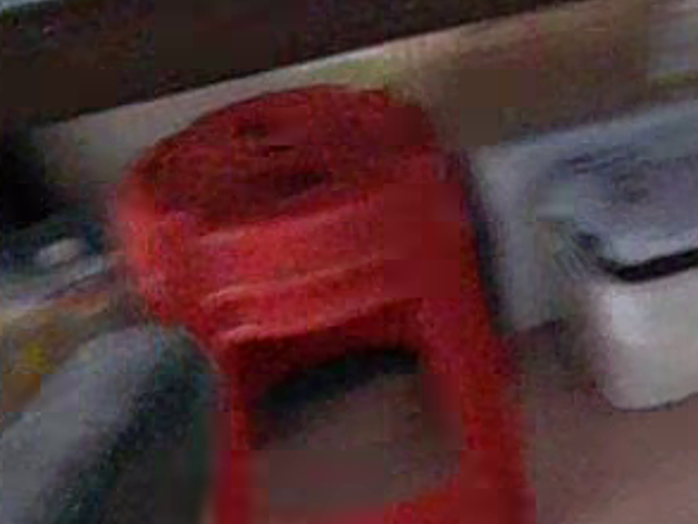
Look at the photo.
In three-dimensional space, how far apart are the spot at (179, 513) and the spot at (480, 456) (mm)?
843 mm

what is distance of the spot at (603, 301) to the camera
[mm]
1039 mm

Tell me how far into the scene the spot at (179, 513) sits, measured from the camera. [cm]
9 cm

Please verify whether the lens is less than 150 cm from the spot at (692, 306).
yes

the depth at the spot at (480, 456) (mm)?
904 mm

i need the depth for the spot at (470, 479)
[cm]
92 cm

